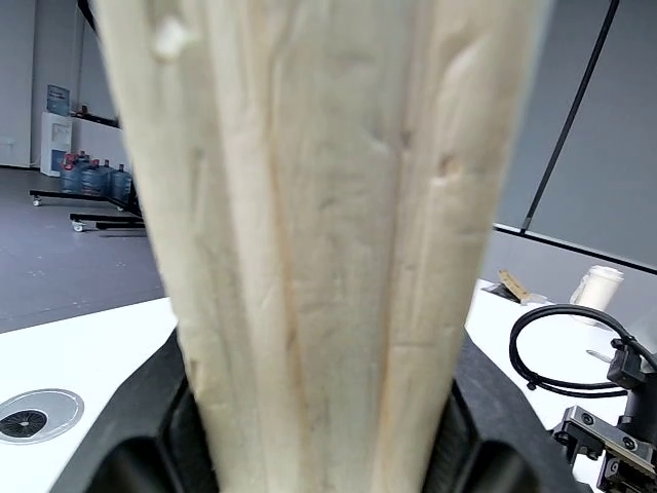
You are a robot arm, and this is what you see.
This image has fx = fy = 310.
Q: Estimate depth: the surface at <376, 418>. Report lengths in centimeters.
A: 6.1
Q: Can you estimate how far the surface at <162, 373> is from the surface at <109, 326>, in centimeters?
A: 38.4
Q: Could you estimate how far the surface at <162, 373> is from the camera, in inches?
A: 2.4
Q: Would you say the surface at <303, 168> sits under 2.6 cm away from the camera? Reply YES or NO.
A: NO.
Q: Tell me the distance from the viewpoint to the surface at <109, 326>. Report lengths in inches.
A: 14.5
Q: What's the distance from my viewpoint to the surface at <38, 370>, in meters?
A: 0.281
